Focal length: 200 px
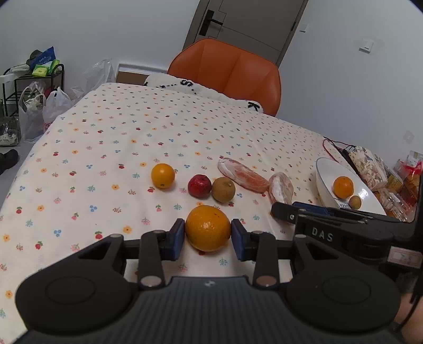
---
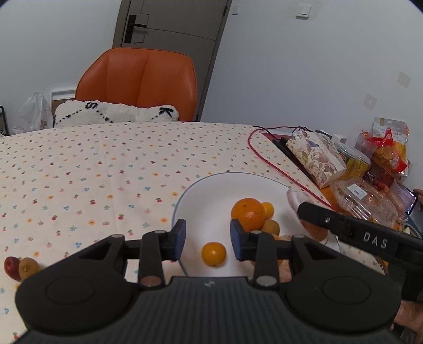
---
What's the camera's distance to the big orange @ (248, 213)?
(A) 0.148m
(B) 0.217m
(B)

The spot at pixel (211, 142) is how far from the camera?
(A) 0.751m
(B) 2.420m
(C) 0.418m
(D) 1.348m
(C)

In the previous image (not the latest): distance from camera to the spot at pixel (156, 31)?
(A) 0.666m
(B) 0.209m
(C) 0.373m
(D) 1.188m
(D)

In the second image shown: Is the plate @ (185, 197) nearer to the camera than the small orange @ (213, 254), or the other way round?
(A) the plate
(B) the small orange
(B)

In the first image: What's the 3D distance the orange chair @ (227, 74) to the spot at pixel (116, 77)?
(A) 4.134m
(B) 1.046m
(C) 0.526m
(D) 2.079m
(B)

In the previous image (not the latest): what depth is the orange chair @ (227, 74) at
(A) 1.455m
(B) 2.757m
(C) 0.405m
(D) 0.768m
(D)

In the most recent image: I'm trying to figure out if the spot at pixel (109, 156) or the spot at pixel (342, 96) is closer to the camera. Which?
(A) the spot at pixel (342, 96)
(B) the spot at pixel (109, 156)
(B)

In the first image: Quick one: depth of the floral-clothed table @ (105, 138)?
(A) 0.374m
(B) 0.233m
(B)

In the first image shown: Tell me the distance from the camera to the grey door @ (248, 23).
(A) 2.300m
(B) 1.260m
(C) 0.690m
(B)

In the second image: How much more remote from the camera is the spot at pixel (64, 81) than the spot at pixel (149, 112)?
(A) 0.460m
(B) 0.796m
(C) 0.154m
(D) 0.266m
(A)

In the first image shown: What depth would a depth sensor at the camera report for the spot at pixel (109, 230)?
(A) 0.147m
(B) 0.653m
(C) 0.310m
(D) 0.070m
(A)

